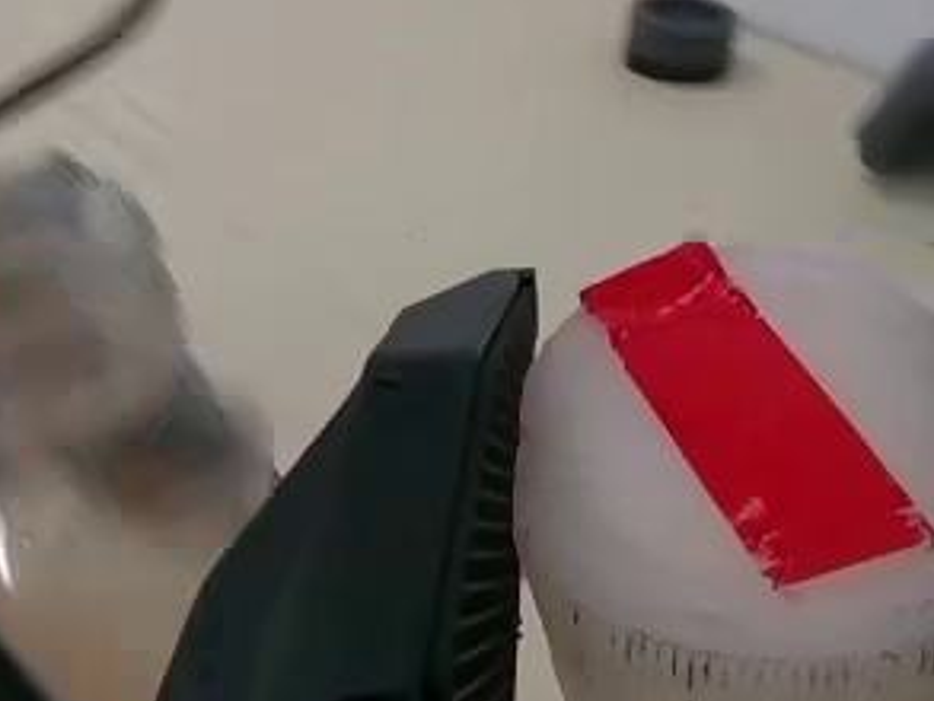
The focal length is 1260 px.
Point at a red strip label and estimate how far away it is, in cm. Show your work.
Pixel: (811, 501)
Endpoints: (693, 466), (812, 376)
Span in pixels = √((812 - 693)² + (466 - 376)²) = 149 px
Real span ≈ 1.0 cm
Distance from the camera = focal length · real span / span in pixels = 1260 · 1.0 / 149 = 8.5 cm
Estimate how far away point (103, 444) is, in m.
0.141
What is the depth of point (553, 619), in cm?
8.4
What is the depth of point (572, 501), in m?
0.082
